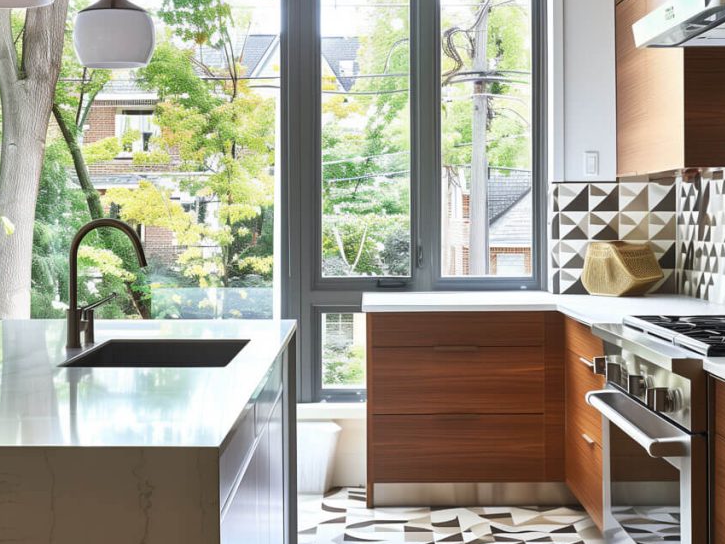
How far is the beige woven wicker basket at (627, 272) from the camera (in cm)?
381.4
